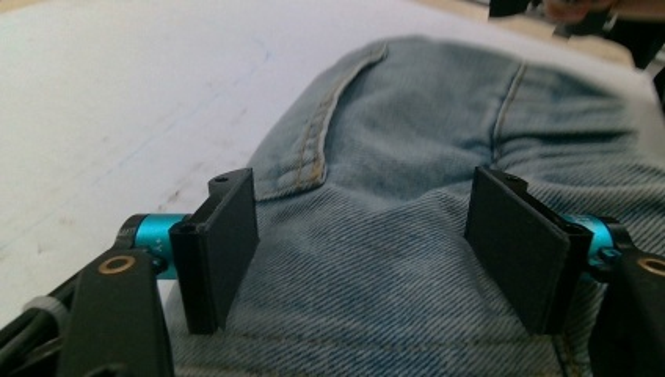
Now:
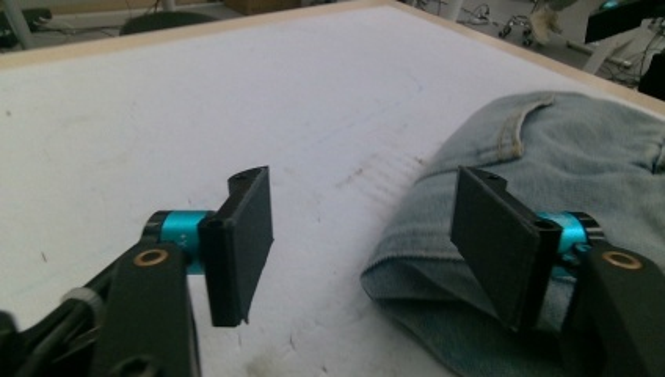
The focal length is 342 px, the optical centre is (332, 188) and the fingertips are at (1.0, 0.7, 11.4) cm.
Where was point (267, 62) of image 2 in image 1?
[52, 53]
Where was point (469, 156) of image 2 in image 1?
[268, 178]
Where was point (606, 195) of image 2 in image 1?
[423, 225]
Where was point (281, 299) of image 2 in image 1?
out of view
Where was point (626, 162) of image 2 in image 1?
[460, 146]
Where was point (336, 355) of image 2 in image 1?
out of view
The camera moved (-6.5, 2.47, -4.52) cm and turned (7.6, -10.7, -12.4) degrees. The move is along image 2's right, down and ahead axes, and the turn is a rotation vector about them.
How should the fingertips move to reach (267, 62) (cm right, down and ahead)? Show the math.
In image 1: (52, 53)
Lens distortion: small
With the camera's turn undone = (52, 53) rotated by (-7.6, 10.7, 12.4) degrees = (179, 73)
Shift in x = 179 - 267 = -88 px
Pixels from centre = 179 - 332 = -153 px
Depth = (focal length * move right - pixels from centre * move ahead) / shift = (342 * (-6.5) - (-153) * (-4.52)) / (-88) = (-2223 - 691.56) / (-88) = -2914.56 / (-88) = 33.1 cm
Right of the camera: about -6.4 cm
Down from the camera: about -12.3 cm
Offset = (right, down, depth) - fingertips = (-6.4, -12.3, 33.1) - (1.0, 0.7, 11.4) = (-7.4, -13.0, 21.7) cm
Is that point where the fingertips would close? no
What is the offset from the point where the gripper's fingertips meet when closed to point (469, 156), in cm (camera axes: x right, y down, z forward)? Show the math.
In image 1: (268, 178)
Lens distortion: small
With the camera's turn undone = (268, 178) rotated by (-7.6, 10.7, 12.4) degrees = (331, 217)
Shift in x = 331 - 469 = -138 px
Pixels from centre = 331 - 332 = -1 px
Depth = (focal length * move right - pixels from centre * move ahead) / shift = (342 * (-6.5) - (-1) * (-4.52)) / (-138) = (-2223 - 4.52) / (-138) = -2227.52 / (-138) = 16.1 cm
Right of the camera = (x - centre x) * depth / focal length = (469 - 332) * 16.1 / 342 = 6.4 cm
Down from the camera = (y - centre y) * depth / focal length = (156 - 188) * 16.1 / 342 = -1.5 cm
Offset = (right, down, depth) - fingertips = (6.4, -1.5, 16.1) - (1.0, 0.7, 11.4) = (5.4, -2.2, 4.7) cm
Is that point where the fingertips would close? no
